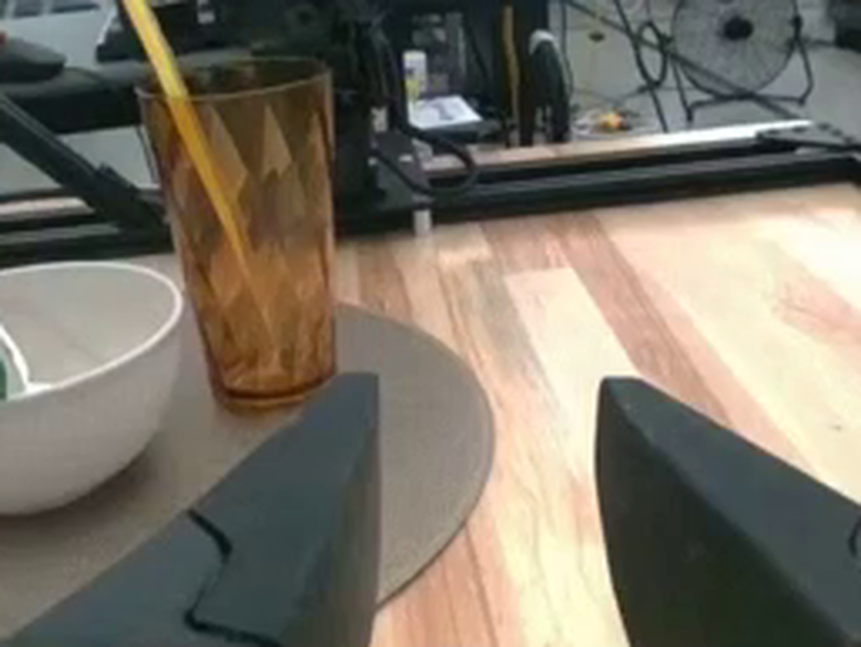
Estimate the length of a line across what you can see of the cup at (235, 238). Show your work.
Actual size ≈ 7.6 cm
Opposite edges: (180, 252), (332, 214)
Apparent size = √((332 − 180)² + (252 − 214)²) = 157 px
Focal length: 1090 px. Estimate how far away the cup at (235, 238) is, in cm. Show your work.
Distance from the camera = focal length × actual size / apparent size = 1090 × 7.6 / 157 = 52.8 cm
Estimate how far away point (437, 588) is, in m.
0.399
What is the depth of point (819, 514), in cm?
7.5
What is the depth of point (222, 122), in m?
0.491
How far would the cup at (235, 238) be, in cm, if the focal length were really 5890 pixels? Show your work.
Distance from the camera = focal length × actual size / apparent size = 5890 × 7.6 / 157 = 285.1 cm
